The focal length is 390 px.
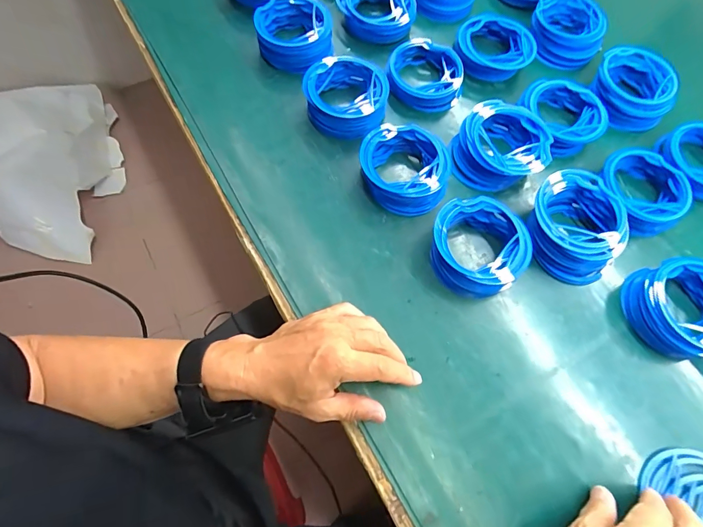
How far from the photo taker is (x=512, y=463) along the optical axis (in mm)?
358

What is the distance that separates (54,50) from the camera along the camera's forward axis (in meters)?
1.263

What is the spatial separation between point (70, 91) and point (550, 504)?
5.339ft

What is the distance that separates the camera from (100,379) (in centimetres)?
33.5

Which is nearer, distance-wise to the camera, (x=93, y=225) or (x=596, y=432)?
(x=596, y=432)

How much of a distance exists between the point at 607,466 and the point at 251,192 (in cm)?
45.4

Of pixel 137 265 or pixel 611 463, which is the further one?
pixel 137 265

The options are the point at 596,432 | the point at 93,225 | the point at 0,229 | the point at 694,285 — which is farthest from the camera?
the point at 93,225

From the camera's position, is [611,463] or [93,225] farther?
[93,225]

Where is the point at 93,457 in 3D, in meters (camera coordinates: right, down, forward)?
(-0.190, 0.143, 0.286)

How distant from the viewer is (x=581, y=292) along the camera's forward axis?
43.0 cm

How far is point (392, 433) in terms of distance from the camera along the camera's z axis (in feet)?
1.189

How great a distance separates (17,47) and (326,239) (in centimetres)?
147.4

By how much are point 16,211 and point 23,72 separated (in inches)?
22.04

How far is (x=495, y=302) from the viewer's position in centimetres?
41.6

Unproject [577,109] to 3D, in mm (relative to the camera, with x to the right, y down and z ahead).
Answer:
(299, -204, 515)

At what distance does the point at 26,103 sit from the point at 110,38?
0.332 metres

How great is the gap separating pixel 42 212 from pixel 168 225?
1.145ft

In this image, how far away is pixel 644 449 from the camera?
0.368 metres

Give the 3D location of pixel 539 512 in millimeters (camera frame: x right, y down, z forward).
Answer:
(166, 221, 344)

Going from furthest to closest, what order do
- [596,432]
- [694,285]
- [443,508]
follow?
[694,285], [596,432], [443,508]

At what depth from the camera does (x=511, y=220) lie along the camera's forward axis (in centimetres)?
42.4

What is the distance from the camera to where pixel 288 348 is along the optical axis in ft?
1.125
